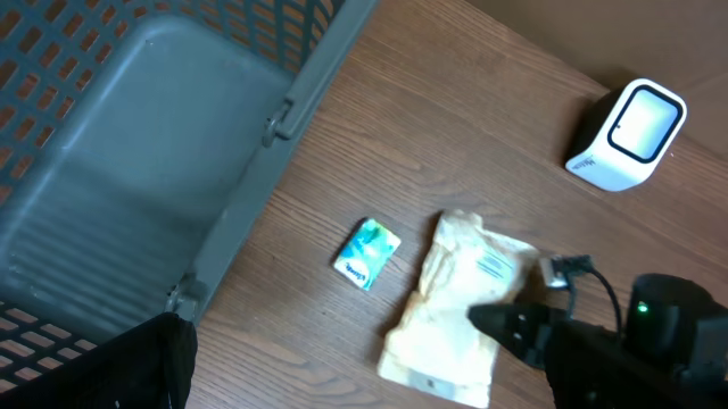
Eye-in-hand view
Prompt: you're the gripper. is the teal packet less than 20 cm from your fingertips?
Options: No | Yes
Response: No

